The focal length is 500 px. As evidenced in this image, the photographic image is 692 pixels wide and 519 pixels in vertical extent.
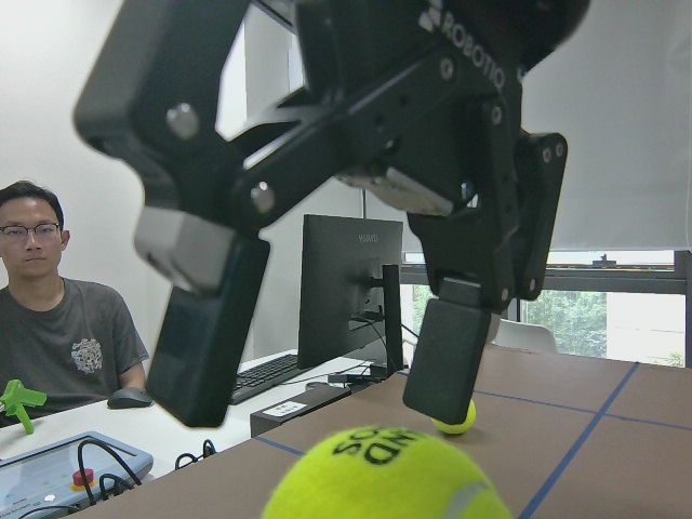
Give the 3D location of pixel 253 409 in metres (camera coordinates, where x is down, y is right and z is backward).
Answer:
(0.346, -0.217, -1.179)

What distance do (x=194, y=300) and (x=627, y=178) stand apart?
8.350 feet

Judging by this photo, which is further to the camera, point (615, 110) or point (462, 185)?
point (615, 110)

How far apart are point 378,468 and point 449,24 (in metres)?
0.107

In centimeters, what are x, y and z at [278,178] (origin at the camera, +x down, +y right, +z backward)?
(-1.6, -1.3, -9.9)

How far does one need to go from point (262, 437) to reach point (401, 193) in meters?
0.697

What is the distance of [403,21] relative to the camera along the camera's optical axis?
114 millimetres

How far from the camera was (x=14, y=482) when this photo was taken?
78.4 centimetres

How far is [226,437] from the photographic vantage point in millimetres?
1018

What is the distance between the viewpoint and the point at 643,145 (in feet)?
7.266

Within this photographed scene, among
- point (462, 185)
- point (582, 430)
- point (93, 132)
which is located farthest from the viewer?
point (582, 430)

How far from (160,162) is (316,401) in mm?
986

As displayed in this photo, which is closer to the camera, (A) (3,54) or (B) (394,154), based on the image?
(B) (394,154)

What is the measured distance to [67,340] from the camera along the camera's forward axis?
1403 mm

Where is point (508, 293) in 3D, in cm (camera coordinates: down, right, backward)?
(1.1, 5.7, -17.5)

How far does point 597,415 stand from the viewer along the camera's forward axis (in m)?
0.816

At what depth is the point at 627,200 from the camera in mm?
2262

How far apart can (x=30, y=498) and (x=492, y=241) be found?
2.755ft

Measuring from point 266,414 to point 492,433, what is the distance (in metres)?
0.425

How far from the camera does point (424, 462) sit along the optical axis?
107 mm

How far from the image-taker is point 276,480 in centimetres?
62.4

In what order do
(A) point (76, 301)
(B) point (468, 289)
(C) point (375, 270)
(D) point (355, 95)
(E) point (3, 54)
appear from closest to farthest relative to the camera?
(D) point (355, 95) < (B) point (468, 289) < (C) point (375, 270) < (A) point (76, 301) < (E) point (3, 54)

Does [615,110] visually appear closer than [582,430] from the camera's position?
No
